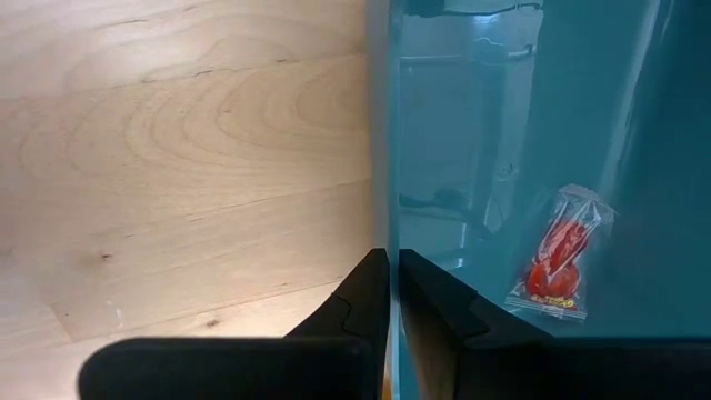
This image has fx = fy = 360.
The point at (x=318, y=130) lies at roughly thirteen centimetres from the camera.
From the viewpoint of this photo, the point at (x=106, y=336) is fifteen centimetres away.
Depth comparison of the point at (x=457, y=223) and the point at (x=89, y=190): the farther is the point at (x=457, y=223).
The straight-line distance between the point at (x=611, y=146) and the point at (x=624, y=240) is four centimetres.
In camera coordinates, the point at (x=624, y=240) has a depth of sixteen centimetres.
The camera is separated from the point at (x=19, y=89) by ten centimetres.
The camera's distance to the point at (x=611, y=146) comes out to fifteen centimetres.
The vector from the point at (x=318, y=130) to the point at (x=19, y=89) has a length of nine centimetres.
